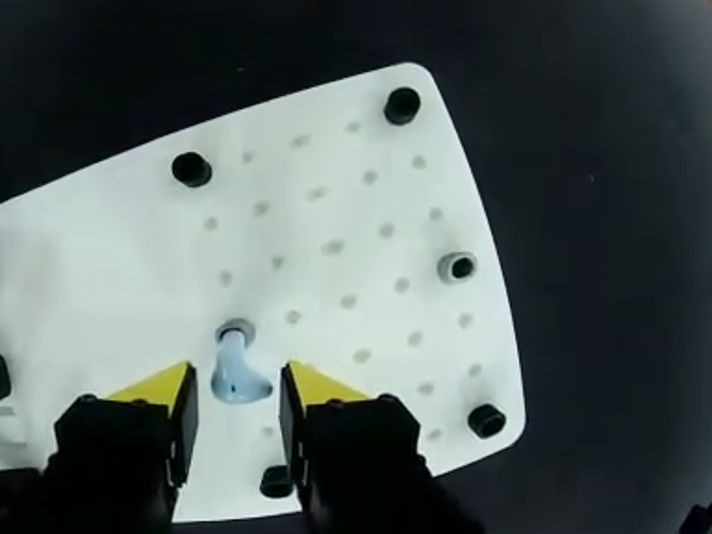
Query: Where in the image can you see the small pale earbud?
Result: (238,375)
